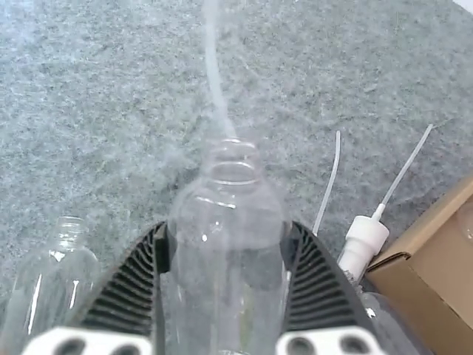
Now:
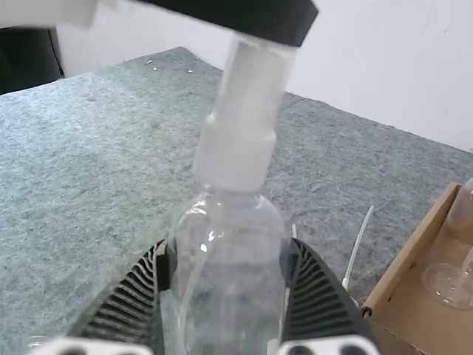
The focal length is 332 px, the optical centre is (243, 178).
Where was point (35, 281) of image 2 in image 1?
[61, 149]
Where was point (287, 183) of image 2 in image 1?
[339, 76]
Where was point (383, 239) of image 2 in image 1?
[429, 163]
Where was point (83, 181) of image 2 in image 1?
[105, 34]
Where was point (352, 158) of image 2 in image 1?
[421, 55]
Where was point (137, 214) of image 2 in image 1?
[166, 87]
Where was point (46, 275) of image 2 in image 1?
[71, 145]
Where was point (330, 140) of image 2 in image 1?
[400, 24]
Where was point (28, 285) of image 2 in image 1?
[54, 152]
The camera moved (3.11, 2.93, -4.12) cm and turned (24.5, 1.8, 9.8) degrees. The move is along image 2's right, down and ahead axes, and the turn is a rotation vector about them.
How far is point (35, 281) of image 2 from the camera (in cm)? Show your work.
Match in image 1: (61, 149)
Lens distortion: small
With the camera's turn undone = (61, 149) rotated by (-24.5, -1.8, -9.8) degrees = (42, 333)
Parallax in y = 333 − 281 = 52 px
Pixels from centre = 333 − 178 = 155 px
Depth = (focal length × move down − pixels from centre × move ahead) / parallax = (332 × 2.93 − 155 × (-4.12)) / 52 = (972.76 − (-638.6)) / 52 = 1611.36 / 52 = 31.0 cm
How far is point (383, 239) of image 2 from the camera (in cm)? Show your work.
Match in image 1: (429, 163)
Lens distortion: small
With the camera's turn undone = (429, 163) rotated by (-24.5, -1.8, -9.8) degrees = (432, 276)
Parallax in x = 432 − 383 = 49 px
Pixels from centre = 432 − 243 = 189 px
Depth = (focal length × move right − pixels from centre × move ahead) / parallax = (332 × 3.11 − 189 × (-4.12)) / 49 = (1032.52 − (-778.68)) / 49 = 1811.2 / 49 = 37.0 cm
